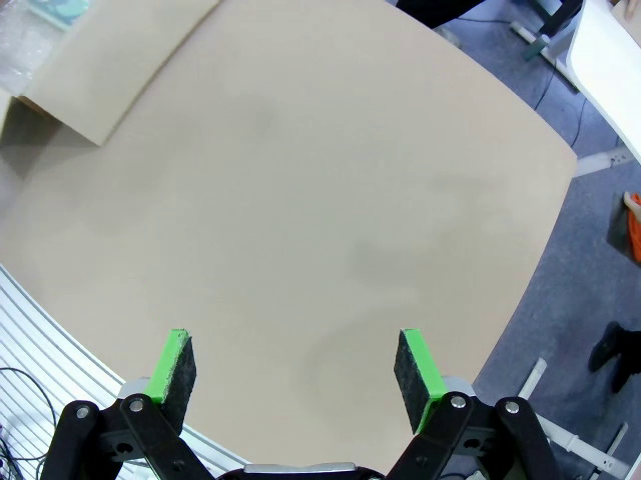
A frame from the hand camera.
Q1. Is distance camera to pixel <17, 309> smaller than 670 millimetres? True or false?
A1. true

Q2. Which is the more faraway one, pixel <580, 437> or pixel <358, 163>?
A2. pixel <580, 437>

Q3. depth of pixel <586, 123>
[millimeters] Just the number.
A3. 1427

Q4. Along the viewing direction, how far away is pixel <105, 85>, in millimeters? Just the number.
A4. 352

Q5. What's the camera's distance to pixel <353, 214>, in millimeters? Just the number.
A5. 402

